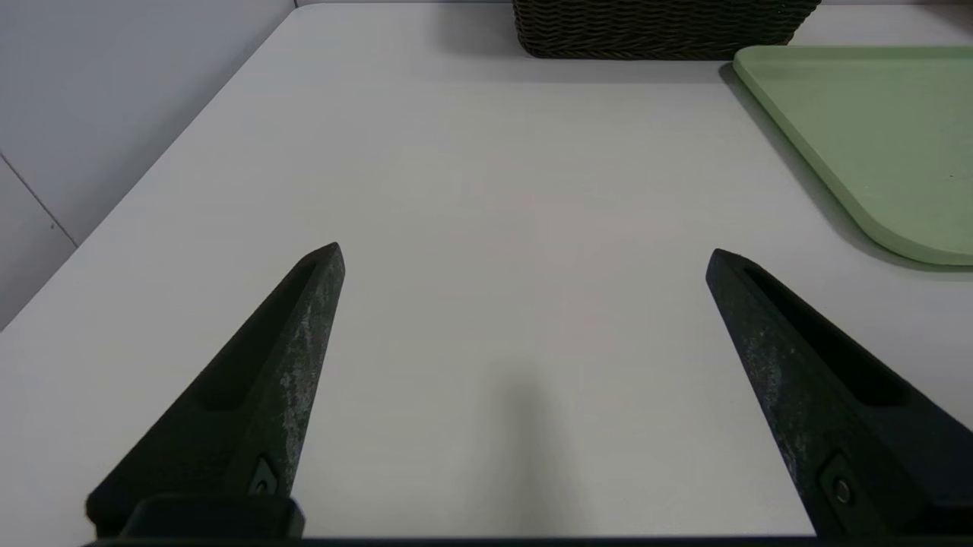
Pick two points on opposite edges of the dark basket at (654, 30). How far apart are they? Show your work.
Physical span ~ 23.5 cm
Opposite edges: (516, 30), (795, 30)
Apparent span = 795 - 516 = 279 px
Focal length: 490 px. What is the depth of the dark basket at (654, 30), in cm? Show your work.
Depth = focal length * physical span / apparent span = 490 * 23.5 / 279 = 41.3 cm
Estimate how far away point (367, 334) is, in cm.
22.2
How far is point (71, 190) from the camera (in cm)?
27.7
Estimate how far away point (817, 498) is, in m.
0.08
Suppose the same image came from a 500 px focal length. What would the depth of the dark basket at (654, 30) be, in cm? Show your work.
Depth = focal length * physical span / apparent span = 500 * 23.5 / 279 = 42.1 cm
